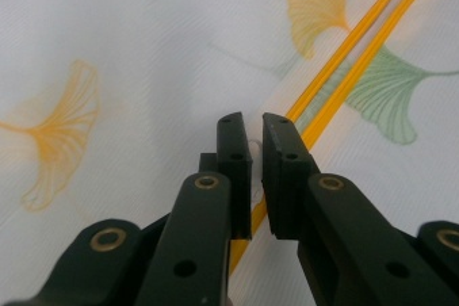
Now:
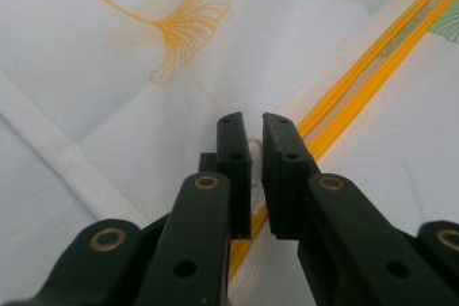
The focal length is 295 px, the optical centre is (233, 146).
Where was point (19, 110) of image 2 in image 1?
out of view
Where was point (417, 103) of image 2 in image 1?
hidden
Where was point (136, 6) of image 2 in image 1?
[6, 113]
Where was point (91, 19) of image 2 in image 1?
out of view
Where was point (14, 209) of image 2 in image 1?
out of view
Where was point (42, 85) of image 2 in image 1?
out of view
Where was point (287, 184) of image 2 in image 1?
on the gripper
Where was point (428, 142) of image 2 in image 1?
hidden
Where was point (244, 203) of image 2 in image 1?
on the gripper
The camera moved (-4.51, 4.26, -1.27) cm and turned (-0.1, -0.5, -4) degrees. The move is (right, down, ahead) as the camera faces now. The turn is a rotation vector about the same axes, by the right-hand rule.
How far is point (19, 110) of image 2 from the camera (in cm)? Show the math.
Same point in image 1: out of view, so can't triangulate
Depth by eye: about 11.2 cm
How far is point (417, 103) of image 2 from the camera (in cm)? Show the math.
Same point in image 1: hidden, so can't triangulate
Depth by eye: about 12.9 cm
